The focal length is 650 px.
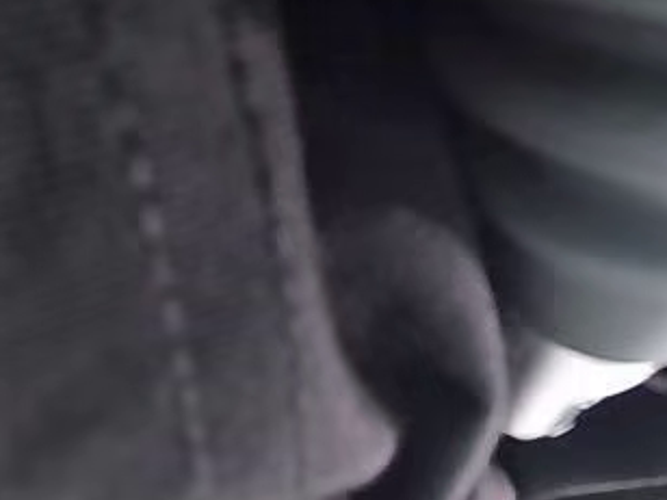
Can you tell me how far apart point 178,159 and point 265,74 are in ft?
0.039

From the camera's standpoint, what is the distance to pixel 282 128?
0.062 metres

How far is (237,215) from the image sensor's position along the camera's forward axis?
60 millimetres

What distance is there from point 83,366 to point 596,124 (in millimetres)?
53

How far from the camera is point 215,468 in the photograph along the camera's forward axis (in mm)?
61

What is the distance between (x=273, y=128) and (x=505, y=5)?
0.087ft

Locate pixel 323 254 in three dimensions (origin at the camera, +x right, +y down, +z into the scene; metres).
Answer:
(-0.001, 0.000, 0.071)

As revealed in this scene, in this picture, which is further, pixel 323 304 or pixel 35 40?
pixel 323 304

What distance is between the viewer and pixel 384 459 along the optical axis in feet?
0.247

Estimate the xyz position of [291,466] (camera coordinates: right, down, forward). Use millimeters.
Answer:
(-4, 22, 66)

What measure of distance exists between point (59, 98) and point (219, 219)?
0.055 feet

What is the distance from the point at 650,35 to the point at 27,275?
60 mm

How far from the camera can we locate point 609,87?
6.4 centimetres

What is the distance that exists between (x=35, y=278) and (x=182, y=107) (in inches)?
0.74

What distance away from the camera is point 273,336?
6.3 cm

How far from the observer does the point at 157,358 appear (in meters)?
0.057

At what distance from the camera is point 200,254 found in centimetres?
5.8

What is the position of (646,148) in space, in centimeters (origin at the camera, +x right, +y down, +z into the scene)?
(3.0, -1.0, 6.5)

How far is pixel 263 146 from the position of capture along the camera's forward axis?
0.198 ft
